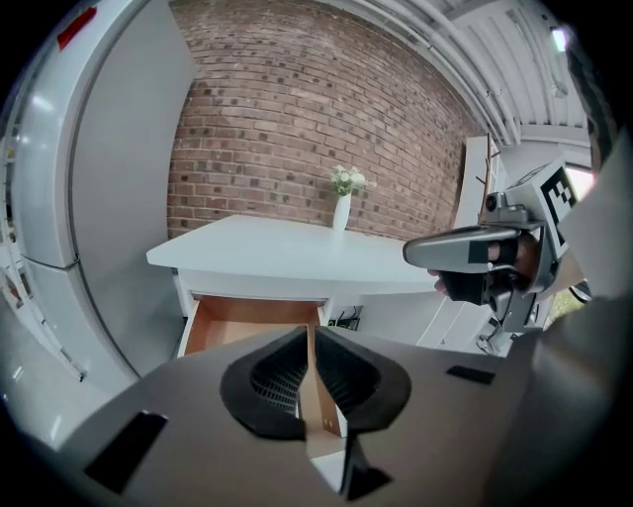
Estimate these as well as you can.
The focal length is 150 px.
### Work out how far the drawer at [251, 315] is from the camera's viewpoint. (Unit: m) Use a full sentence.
From the look of it, the drawer at [251, 315] is 0.343 metres from the camera.

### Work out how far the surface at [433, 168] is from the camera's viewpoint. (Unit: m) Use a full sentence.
From the look of it, the surface at [433, 168] is 0.914 metres from the camera.

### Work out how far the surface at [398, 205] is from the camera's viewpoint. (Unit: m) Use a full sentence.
From the look of it, the surface at [398, 205] is 0.934 metres from the camera.

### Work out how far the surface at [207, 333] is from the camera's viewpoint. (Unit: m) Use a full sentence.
From the look of it, the surface at [207, 333] is 0.303 metres from the camera.

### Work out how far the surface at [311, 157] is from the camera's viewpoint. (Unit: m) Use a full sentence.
From the look of it, the surface at [311, 157] is 0.693 metres from the camera.

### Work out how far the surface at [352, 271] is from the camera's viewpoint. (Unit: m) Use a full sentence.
From the look of it, the surface at [352, 271] is 0.267 metres from the camera.

